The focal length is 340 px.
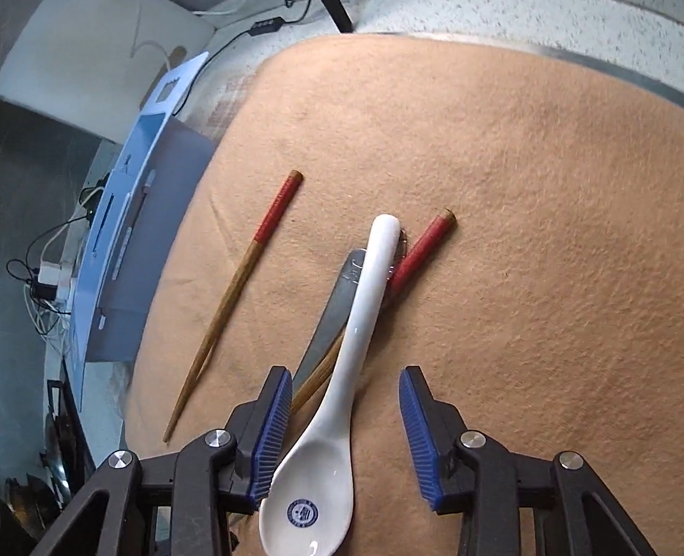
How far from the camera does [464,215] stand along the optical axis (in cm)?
13.2

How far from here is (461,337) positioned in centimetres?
12.2

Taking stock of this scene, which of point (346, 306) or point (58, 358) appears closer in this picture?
point (346, 306)

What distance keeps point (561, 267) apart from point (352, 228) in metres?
0.097

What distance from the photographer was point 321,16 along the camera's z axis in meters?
0.300

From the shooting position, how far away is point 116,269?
25.2 centimetres

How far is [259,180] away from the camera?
0.691 ft

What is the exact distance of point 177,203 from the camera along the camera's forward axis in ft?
0.899

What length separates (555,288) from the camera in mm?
105

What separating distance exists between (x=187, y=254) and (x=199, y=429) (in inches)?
5.16

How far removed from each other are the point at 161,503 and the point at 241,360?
5.03 inches

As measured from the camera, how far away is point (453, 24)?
0.204m

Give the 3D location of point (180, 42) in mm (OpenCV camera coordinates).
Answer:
(-295, -434, 450)

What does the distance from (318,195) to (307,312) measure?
63 mm

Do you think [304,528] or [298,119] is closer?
[304,528]

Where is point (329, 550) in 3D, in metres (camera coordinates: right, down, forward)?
(-0.006, 0.121, 0.114)

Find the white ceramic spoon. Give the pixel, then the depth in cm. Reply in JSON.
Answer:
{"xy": [343, 373], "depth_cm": 13.6}

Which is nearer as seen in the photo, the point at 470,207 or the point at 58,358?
the point at 470,207
